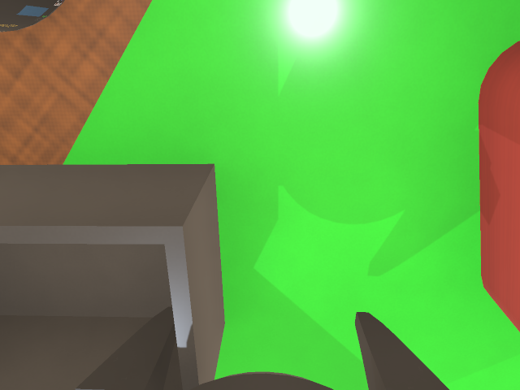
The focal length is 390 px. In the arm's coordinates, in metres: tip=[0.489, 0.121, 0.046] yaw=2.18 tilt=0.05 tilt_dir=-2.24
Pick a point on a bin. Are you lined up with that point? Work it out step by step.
Bin: pixel (106, 283)
Spot straight below the gripper: (268, 293)
Error right in the image ≈ -0.071 m
Error up in the image ≈ 0.005 m
Image right, in the arm's axes = (cos(yaw), sin(yaw)) = (cos(2.18), sin(2.18)) = (-0.572, 0.820)
Image up, in the arm's axes = (-sin(yaw), cos(yaw)) = (-0.820, -0.572)
Move = error right × image right + error up × image up = -0.071 × (-0.572, 0.820) + 0.005 × (-0.820, -0.572) = (0.037, -0.061) m
New position = tip + move = (0.489, 0.121) + (0.037, -0.061) = (0.526, 0.060) m
Length of the move = √(0.037² + (-0.061)²) = 0.071 m
Lined up (within 0.02 m)? 0.071 ≥ 0.02, so no
